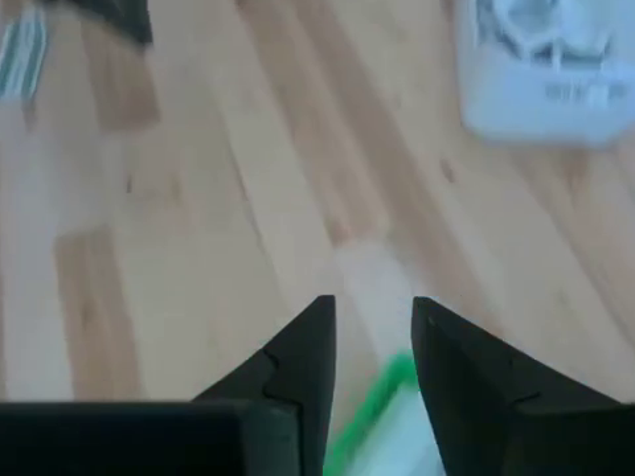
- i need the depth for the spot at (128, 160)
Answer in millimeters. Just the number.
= 323
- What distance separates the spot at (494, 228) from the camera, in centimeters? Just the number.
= 29.6
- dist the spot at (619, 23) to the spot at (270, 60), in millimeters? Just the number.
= 289
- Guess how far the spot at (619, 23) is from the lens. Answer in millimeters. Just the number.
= 338
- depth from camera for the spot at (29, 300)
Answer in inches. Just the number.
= 11.0
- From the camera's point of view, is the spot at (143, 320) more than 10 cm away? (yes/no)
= yes
